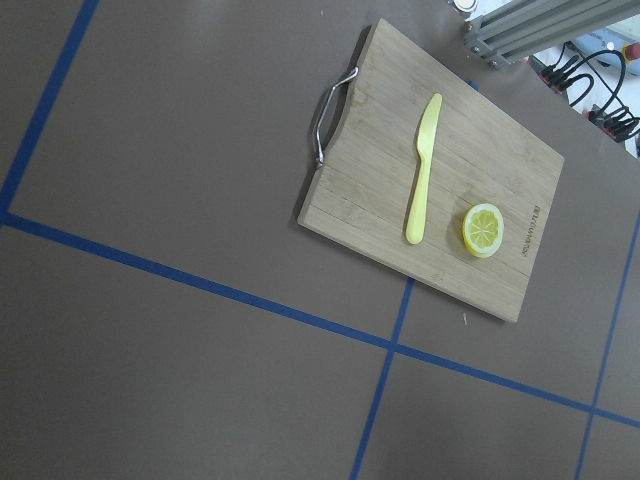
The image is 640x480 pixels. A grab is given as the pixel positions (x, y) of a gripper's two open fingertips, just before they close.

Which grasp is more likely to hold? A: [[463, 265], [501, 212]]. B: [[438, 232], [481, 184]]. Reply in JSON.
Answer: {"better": "A", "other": "slips"}

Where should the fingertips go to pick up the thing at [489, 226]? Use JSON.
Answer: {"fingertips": [[475, 196], [475, 265]]}

